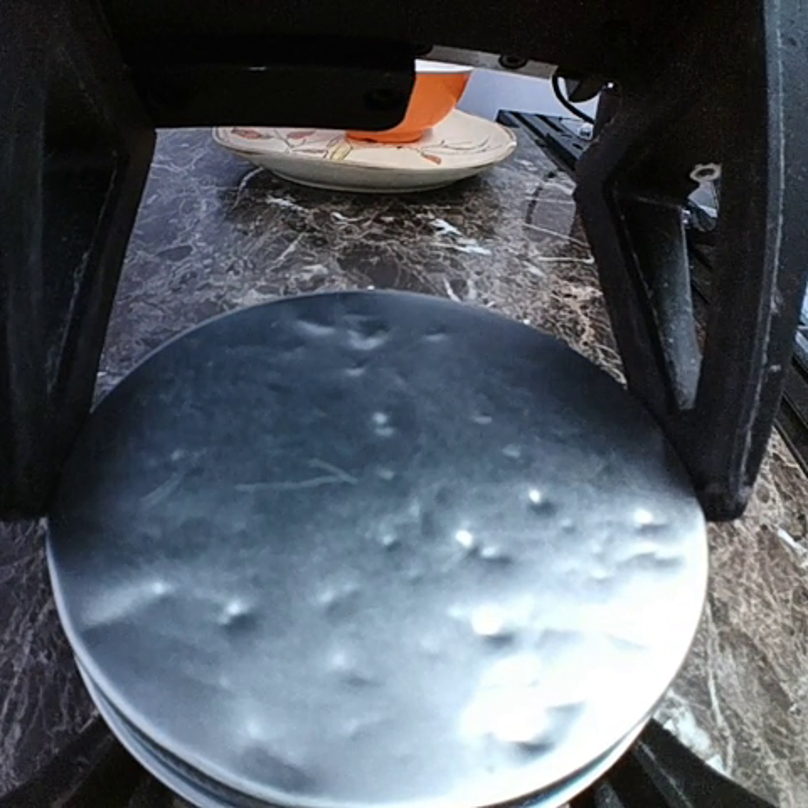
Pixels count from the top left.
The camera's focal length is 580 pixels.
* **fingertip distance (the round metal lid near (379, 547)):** 5 cm.
